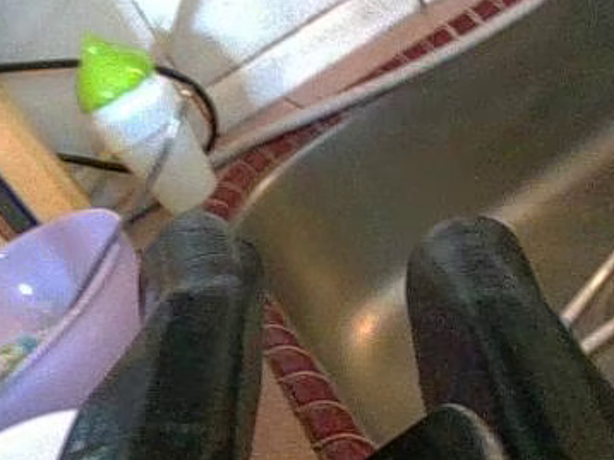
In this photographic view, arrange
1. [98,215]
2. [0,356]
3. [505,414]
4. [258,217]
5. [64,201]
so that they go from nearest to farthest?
[505,414], [0,356], [98,215], [64,201], [258,217]

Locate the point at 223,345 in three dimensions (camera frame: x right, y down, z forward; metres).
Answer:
(-0.009, 0.012, 0.072)

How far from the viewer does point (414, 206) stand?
0.485 m

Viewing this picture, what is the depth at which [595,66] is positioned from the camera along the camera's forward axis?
0.498 metres

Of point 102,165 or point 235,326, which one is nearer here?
point 235,326

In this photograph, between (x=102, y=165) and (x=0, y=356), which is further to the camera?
(x=102, y=165)

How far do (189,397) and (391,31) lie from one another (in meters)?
0.501

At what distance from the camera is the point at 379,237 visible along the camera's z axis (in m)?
0.480

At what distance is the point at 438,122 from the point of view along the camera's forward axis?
1.552 ft

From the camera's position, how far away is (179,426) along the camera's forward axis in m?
0.063

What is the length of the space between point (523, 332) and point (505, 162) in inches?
17.55

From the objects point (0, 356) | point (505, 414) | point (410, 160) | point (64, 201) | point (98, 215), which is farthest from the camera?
point (410, 160)

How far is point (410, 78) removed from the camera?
1.500 feet

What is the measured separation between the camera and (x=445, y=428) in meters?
0.066

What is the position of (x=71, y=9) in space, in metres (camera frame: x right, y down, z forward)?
(-0.163, -0.151, 0.468)

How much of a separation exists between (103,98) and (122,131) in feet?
0.069

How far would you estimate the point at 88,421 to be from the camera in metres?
0.065

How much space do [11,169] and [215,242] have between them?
26.7 centimetres

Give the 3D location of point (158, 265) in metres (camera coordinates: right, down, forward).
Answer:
(-0.021, 0.005, 0.097)

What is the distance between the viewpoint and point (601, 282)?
1.452 ft

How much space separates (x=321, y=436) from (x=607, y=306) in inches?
10.76

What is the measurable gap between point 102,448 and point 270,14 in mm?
486
